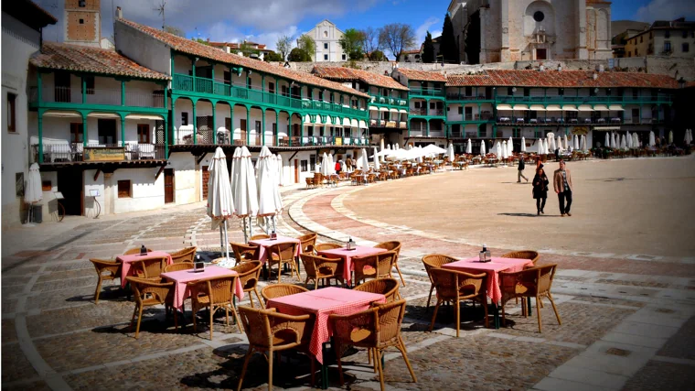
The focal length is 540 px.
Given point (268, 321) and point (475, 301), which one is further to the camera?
point (475, 301)

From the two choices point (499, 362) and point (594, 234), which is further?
point (594, 234)

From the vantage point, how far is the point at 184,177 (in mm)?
33156

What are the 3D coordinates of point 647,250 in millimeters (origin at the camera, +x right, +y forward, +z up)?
(7183, 12922, -1312)

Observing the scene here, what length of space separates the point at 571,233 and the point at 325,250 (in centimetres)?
854

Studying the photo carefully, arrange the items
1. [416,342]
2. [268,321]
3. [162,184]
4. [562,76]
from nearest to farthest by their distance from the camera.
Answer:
1. [268,321]
2. [416,342]
3. [162,184]
4. [562,76]

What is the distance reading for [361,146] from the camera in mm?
58312

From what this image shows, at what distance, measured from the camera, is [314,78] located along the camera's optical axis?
167 feet

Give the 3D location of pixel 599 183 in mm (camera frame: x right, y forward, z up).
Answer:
(14721, 31578, 695)

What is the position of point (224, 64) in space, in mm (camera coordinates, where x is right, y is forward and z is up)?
(-8207, 36062, 8726)

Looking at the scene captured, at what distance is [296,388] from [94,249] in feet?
41.8

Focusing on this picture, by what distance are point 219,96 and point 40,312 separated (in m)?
27.8

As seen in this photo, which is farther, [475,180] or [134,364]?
[475,180]

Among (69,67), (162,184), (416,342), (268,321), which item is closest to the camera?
(268,321)

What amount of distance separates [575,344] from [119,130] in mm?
28155

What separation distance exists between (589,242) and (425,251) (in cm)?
442

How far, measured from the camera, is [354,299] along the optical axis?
6.37 meters

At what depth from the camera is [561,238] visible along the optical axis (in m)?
15.1

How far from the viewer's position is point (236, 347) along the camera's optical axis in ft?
23.6

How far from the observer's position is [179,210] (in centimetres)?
2895

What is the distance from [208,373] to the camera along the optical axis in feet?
20.5

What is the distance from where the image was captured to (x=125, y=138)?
98.7 feet

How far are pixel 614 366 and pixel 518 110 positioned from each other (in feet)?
237
